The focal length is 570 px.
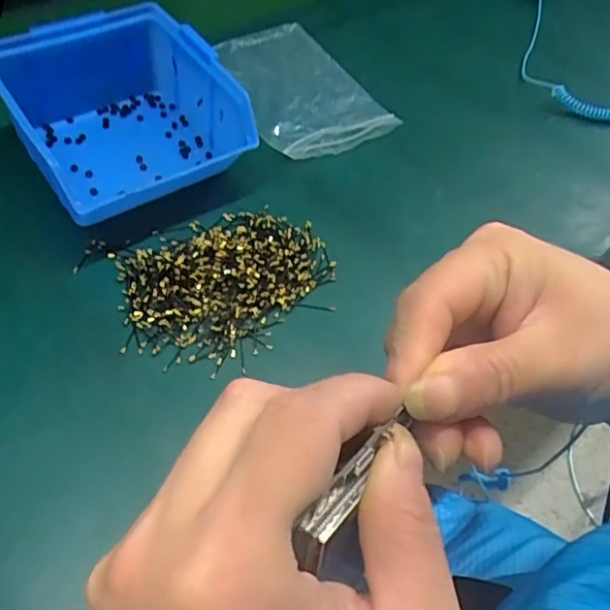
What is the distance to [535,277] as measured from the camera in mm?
176

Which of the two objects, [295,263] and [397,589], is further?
[295,263]

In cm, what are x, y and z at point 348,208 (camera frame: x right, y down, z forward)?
(2.9, -6.5, 38.4)

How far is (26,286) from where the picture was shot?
1.078 ft

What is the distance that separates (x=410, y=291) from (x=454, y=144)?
0.297m

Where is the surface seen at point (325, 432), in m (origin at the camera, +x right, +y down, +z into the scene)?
(0.004, 0.026, 0.119)

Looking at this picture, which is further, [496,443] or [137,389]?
[137,389]

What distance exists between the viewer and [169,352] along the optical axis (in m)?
0.313

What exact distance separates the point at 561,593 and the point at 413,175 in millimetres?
293

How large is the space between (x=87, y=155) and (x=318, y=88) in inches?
7.00

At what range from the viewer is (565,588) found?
0.194 m

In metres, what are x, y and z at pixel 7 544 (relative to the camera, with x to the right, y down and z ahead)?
(-0.130, 0.104, 0.249)

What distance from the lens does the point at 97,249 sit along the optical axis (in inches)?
13.70

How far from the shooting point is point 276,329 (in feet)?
1.078

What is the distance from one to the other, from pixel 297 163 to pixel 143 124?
0.116 m

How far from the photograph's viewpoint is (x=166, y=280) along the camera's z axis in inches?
13.00

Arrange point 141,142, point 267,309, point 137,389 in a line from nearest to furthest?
point 137,389 → point 267,309 → point 141,142

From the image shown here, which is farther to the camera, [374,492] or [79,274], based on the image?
[79,274]

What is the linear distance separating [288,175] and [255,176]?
2.3cm

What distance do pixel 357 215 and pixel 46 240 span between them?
19.6 cm

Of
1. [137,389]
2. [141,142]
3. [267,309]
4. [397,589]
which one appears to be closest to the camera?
[397,589]

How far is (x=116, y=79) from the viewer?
41.1 cm

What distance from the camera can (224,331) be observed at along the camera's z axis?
1.055ft
